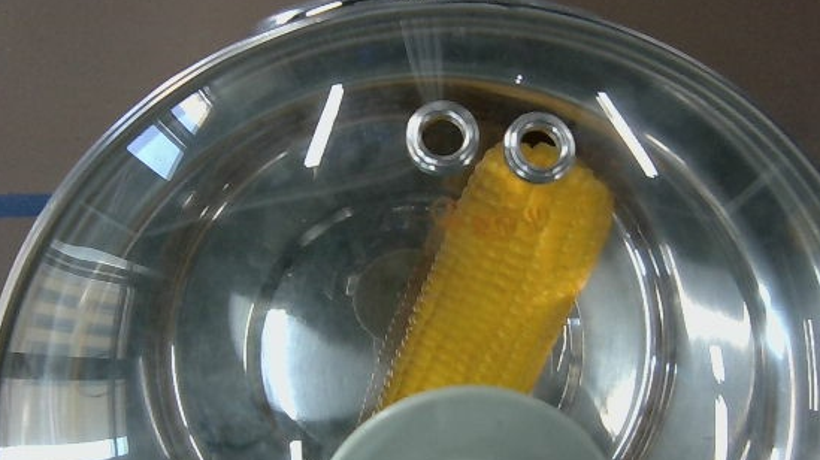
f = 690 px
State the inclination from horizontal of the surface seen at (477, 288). Around 28°
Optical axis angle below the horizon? Around 82°
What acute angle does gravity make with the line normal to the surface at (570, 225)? Around 7°
